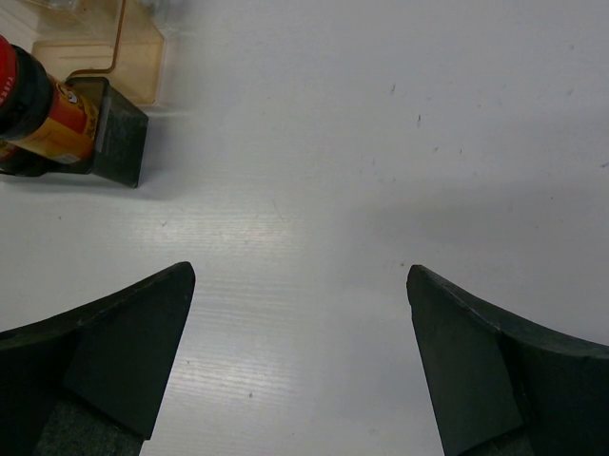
- depth at the spot at (191, 391): 31.0 centimeters
- depth to the spot at (244, 374): 30.6 centimeters
- the spot at (544, 142) depth estimate: 29.9 centimeters
- distance camera to the spot at (261, 270): 31.7 centimeters
- distance from camera to the spot at (541, 243): 28.8 centimeters
- the spot at (196, 84) camera depth: 35.4 centimeters
